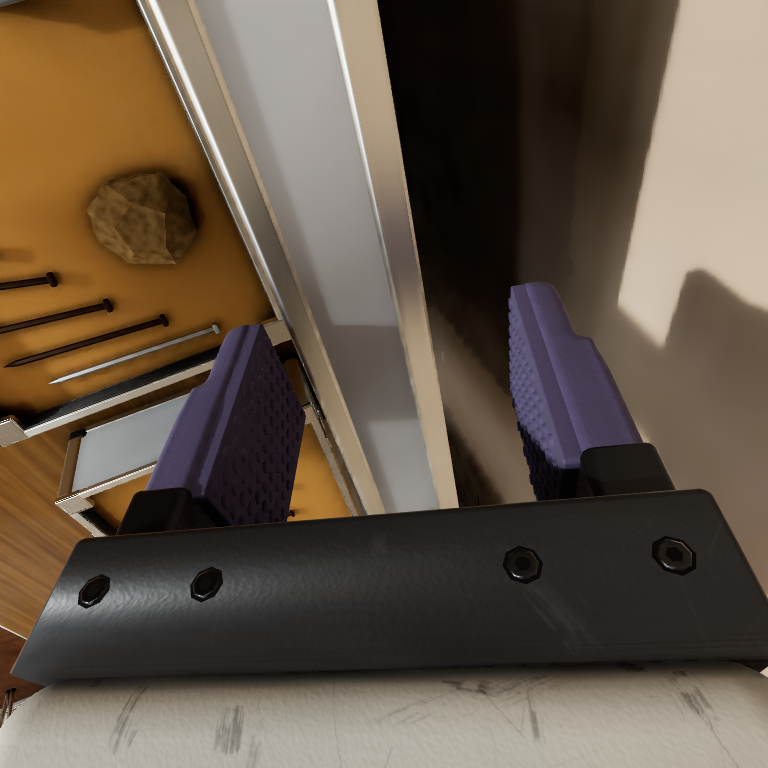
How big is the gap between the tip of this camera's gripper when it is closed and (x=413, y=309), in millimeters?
16

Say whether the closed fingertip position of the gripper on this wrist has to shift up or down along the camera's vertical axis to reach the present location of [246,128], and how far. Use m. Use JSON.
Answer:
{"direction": "up", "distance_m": 0.045}

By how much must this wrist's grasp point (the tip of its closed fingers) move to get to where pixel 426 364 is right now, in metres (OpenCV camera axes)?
(0.011, 0.001, 0.020)

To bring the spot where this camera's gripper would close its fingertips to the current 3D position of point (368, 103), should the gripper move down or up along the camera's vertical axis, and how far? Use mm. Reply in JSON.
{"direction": "up", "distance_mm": 52}

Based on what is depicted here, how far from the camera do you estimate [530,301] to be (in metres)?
0.107

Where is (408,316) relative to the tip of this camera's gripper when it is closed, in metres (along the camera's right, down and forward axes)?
(0.004, -0.013, 0.006)

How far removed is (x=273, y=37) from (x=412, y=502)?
16.6 cm

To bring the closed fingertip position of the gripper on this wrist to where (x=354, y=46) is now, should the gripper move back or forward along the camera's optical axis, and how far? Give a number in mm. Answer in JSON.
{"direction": "back", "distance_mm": 40}

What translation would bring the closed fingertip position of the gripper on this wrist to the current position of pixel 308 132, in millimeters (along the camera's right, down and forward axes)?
(-19, -46, -32)

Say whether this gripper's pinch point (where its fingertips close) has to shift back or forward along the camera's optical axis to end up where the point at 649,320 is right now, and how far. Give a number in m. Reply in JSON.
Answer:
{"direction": "forward", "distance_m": 0.047}

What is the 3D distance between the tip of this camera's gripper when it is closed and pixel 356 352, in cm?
1.5

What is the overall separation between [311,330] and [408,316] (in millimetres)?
29

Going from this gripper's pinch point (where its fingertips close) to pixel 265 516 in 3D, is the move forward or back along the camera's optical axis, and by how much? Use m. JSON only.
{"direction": "back", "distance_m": 0.021}

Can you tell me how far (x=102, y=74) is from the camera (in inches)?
13.15

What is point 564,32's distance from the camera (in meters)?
0.168

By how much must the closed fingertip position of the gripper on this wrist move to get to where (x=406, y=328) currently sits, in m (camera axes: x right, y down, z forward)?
(0.004, -0.010, 0.008)

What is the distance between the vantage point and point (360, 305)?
13.1cm

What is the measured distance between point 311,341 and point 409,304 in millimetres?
30

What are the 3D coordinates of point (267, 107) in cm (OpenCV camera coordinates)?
(-2.3, -5.5, 9.4)

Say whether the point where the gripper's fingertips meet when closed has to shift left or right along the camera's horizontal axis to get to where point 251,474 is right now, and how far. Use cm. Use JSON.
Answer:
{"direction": "left", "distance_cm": 3.3}
